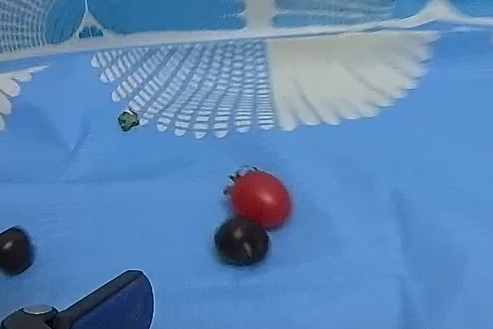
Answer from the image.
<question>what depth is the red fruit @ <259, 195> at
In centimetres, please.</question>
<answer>approximately 26.9 cm</answer>
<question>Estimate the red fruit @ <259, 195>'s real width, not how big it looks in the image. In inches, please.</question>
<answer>approximately 1.4 in</answer>
